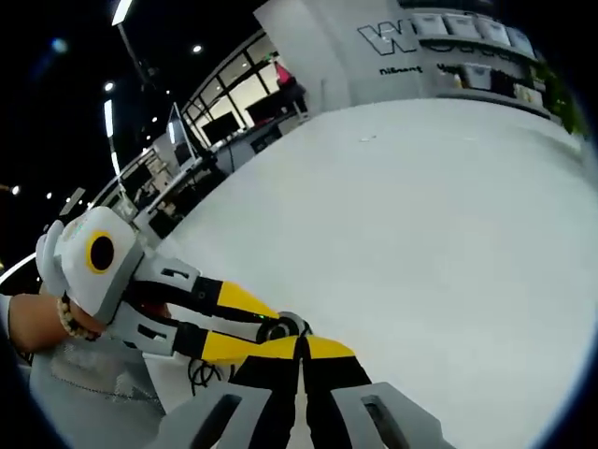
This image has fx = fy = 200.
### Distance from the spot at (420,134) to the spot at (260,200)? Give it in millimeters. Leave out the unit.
367

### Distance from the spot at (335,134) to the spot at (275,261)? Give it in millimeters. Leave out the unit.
468

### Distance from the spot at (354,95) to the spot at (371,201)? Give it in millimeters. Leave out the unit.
1064

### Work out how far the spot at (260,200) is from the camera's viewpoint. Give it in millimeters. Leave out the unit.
361

